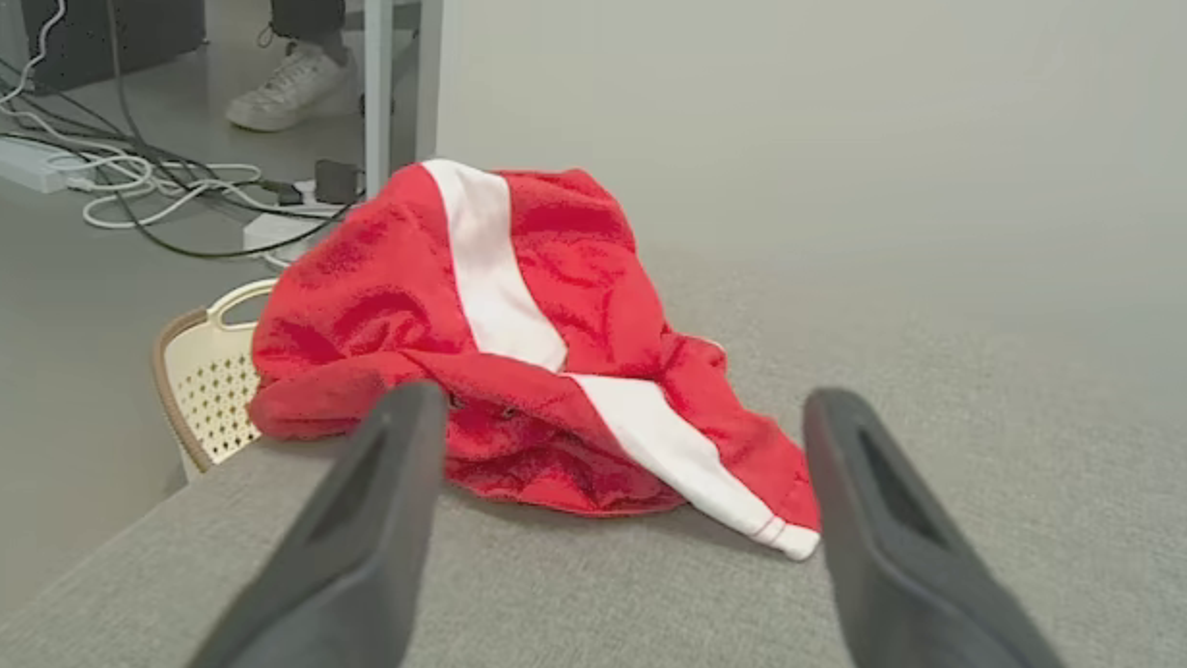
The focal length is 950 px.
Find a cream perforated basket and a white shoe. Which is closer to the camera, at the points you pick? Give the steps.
Cream perforated basket: pixel (203, 346), depth ≈ 86.1 cm
White shoe: pixel (307, 82), depth ≈ 190.1 cm
Comparison: 86.1 < 190.1
Closer: cream perforated basket
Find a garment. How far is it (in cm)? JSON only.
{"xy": [469, 288], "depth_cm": 40.1}
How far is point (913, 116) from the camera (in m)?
0.807
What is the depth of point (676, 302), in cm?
51.6
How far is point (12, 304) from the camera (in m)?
1.266
